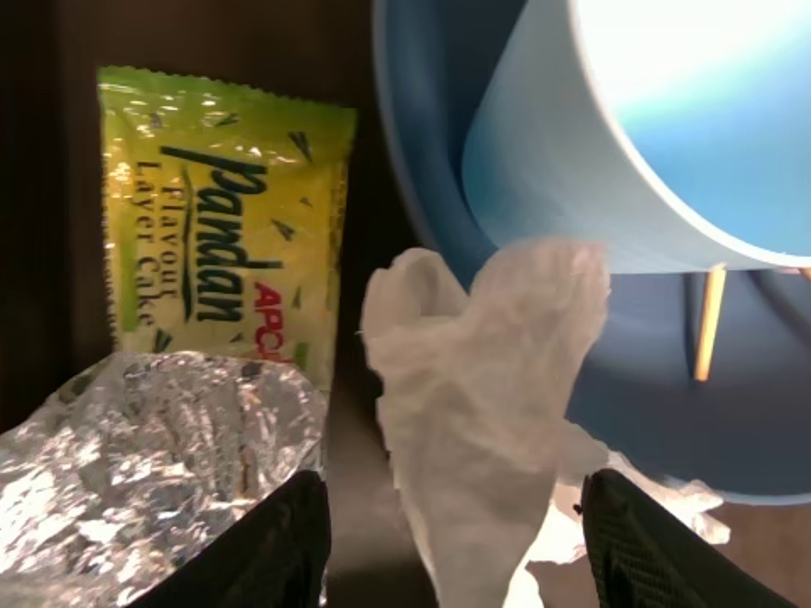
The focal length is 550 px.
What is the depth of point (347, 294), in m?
0.149
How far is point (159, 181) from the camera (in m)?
0.126
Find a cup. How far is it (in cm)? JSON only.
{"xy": [705, 132], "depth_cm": 13.8}
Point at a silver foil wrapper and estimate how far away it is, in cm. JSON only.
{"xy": [63, 521], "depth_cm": 11.6}
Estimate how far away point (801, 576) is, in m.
0.187
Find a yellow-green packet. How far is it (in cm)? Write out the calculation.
Position in the image: (223, 152)
Endpoints: (203, 351), (228, 85)
Span in the image = sqrt((228 - 203)**2 + (351 - 85)**2) = 267 px
Physical span ~ 6.2 cm
Distance from the camera = focal length * physical span / span in the image = 550 * 6.2 / 267 = 12.8 cm
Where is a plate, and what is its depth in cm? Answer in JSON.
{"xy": [798, 428], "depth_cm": 15.2}
